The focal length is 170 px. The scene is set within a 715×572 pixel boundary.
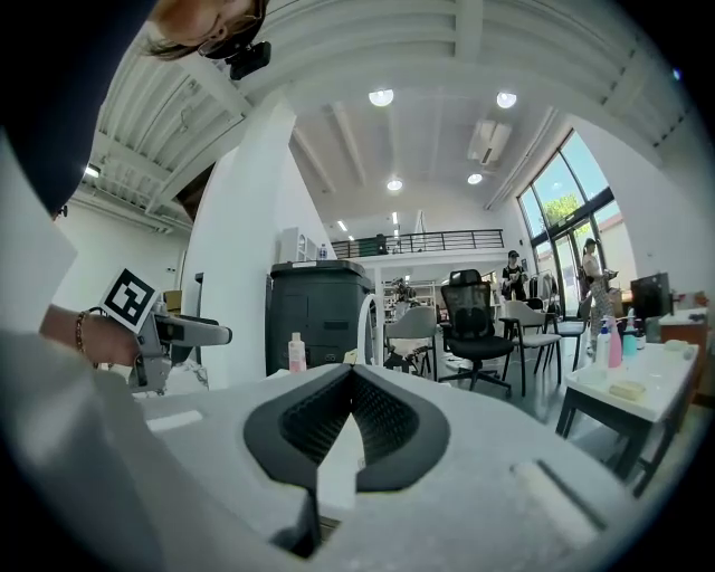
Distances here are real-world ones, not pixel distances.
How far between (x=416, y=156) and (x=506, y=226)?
4.200 m

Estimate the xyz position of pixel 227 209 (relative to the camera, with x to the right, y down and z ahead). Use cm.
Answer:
(-62.6, -35.8, 66.3)

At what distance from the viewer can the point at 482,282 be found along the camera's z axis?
59.62 inches

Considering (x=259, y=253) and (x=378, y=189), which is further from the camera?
(x=378, y=189)

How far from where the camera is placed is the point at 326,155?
5.107 meters

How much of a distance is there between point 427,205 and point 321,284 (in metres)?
6.447

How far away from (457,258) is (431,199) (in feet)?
8.062

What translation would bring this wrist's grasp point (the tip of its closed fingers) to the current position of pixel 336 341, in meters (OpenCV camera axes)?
(-0.086, 0.223, 0.666)

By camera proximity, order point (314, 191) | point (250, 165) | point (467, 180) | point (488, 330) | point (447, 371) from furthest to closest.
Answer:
point (314, 191) > point (467, 180) > point (447, 371) > point (488, 330) > point (250, 165)

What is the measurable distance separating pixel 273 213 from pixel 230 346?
72.9cm

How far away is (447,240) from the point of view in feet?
18.877

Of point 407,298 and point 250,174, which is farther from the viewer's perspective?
point 407,298

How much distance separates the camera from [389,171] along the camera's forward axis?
571.3 cm

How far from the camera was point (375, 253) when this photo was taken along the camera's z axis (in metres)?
6.197

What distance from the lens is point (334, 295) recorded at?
81.6cm

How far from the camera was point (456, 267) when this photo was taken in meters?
5.701

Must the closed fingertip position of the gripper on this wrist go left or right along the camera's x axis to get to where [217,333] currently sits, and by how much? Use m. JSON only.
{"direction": "left", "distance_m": 0.186}

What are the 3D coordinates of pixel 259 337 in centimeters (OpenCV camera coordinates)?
(-47.1, 26.7, 73.6)

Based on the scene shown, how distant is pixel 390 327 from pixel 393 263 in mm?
4772

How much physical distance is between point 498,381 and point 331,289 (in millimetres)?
1511

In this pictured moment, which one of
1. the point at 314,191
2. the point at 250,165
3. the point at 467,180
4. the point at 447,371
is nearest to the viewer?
the point at 250,165

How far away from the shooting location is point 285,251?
6.999 feet

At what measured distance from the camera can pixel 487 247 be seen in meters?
5.429

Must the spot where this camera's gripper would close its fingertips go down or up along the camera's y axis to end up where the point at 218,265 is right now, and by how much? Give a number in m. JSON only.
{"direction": "up", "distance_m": 0.132}

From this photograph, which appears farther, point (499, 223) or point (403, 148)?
point (499, 223)

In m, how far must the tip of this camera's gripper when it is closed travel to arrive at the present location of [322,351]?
0.734

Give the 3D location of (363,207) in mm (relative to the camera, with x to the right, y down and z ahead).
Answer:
(283, -3017, 6356)
